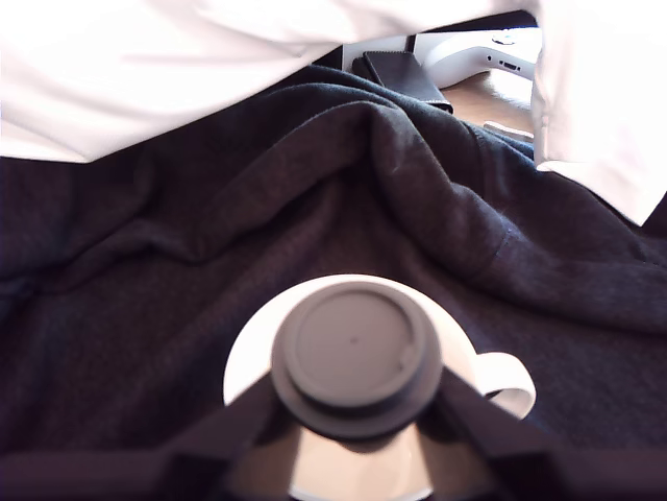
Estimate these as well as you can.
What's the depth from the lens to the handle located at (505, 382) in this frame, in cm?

Depth: 16.6 cm.

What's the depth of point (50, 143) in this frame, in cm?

Depth: 26.6 cm.

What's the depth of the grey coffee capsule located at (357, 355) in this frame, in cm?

Depth: 8.5 cm.

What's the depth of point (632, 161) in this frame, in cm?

Depth: 30.6 cm.

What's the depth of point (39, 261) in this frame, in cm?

Depth: 25.5 cm.

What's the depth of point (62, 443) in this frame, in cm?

Depth: 20.3 cm.

